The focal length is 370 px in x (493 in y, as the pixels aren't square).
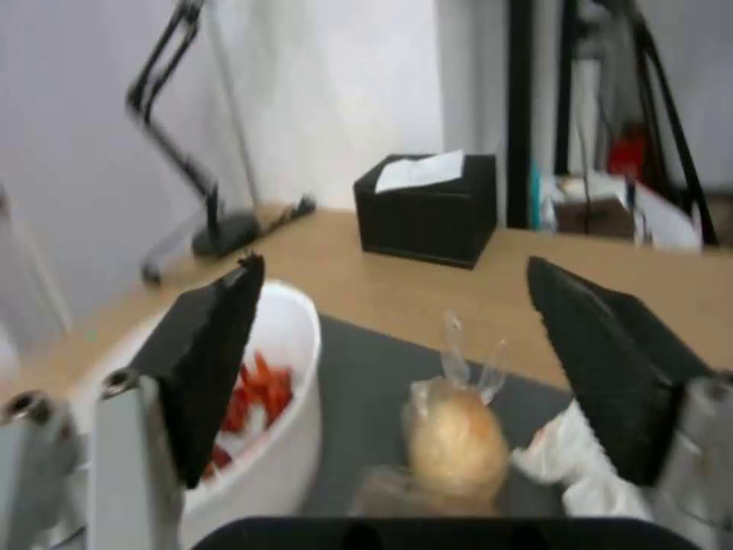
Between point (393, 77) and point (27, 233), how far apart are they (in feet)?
2.65

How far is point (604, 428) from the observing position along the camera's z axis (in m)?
0.09

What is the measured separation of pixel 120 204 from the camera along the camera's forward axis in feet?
2.97

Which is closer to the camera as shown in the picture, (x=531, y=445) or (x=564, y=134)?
(x=531, y=445)

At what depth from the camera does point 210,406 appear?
0.09m

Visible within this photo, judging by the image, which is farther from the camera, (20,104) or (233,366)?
(20,104)

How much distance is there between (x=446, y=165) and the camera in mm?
567

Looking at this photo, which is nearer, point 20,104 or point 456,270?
point 456,270

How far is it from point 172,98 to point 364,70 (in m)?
0.51

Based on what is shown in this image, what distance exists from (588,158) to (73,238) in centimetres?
173.3

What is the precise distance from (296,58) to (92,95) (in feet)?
1.58

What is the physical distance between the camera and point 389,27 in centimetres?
62.5

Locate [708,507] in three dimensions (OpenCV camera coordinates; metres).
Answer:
(0.065, 0.033, 0.071)

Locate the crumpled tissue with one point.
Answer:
(581, 458)

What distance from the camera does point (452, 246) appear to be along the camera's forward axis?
0.56 metres

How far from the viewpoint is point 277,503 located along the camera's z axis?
0.30 metres

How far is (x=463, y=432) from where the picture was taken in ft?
0.94

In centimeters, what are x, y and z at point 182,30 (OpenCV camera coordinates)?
(-35.5, -34.7, 71.1)
